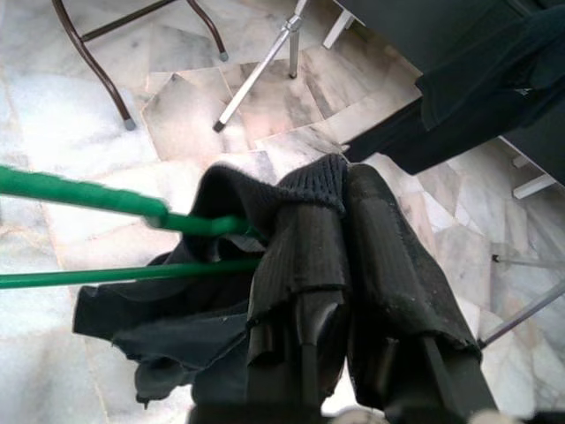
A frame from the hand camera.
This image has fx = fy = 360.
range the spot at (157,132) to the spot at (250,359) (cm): 95.2
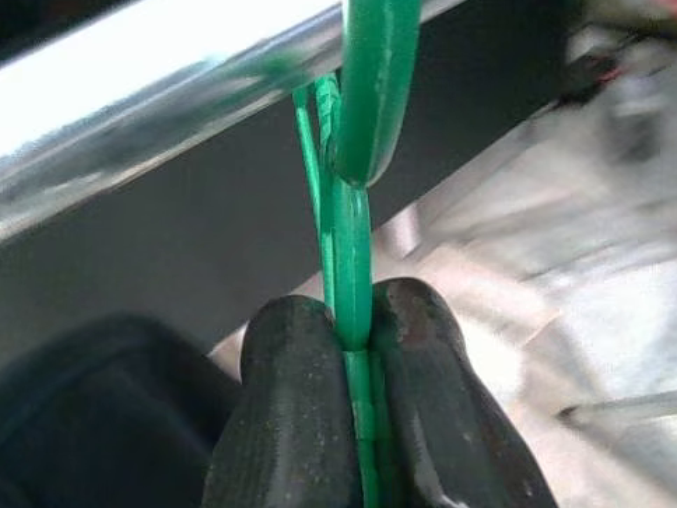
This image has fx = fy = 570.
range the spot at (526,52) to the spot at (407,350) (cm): 95.4
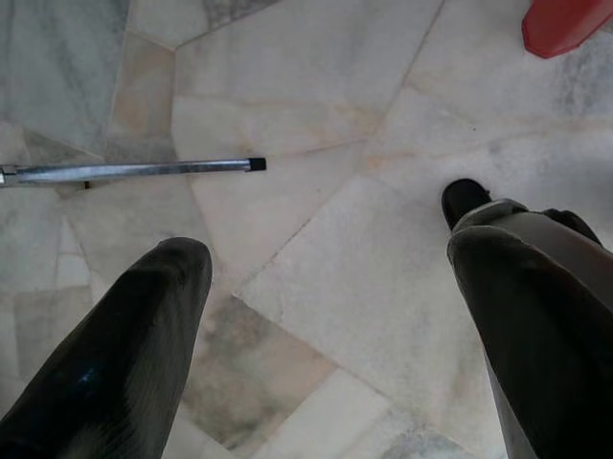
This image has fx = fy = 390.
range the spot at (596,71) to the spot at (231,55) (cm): 53.8
